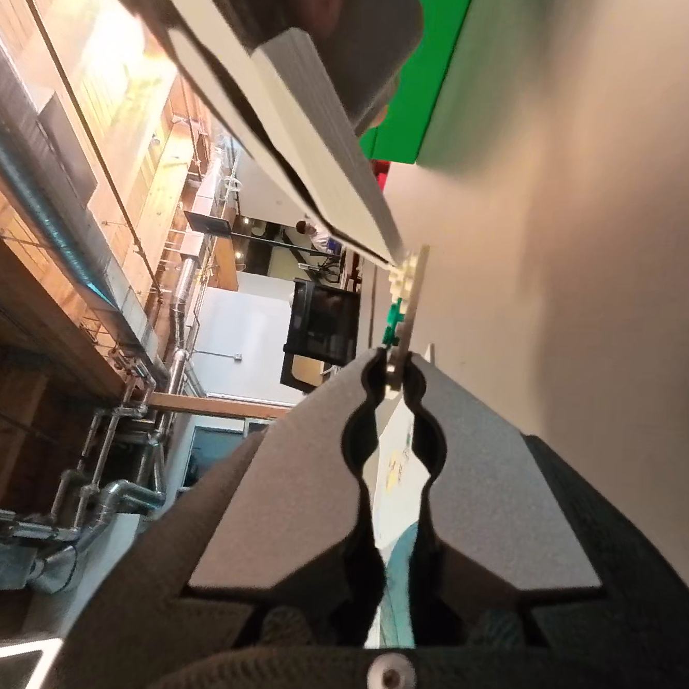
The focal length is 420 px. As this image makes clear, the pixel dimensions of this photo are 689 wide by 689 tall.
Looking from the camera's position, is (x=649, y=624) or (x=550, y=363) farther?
(x=550, y=363)

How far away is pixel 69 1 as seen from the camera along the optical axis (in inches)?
176.66

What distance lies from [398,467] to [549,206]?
234 millimetres

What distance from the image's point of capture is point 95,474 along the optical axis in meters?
4.642

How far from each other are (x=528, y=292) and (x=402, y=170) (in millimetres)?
468

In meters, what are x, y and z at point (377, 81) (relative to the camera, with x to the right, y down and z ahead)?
(0.011, -0.074, 0.131)

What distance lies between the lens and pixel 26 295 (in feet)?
11.263

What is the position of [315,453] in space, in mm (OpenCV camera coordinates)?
(-5, 24, 89)

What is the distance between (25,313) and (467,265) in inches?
160.36

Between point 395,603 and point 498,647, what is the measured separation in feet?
0.734

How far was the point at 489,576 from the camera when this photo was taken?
0.194 feet

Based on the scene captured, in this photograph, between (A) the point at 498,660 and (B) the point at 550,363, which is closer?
(A) the point at 498,660

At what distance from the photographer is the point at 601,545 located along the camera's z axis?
0.203 feet

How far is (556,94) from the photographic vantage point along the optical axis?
0.188 metres

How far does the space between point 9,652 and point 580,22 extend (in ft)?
2.301

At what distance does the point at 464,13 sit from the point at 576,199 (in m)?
0.307

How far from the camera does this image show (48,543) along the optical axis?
411.0 centimetres

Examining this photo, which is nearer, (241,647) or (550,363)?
(241,647)

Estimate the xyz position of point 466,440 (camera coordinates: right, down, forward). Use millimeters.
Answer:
(28, 22, 89)

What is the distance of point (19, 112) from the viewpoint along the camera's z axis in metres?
2.758

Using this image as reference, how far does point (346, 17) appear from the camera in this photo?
0.420ft
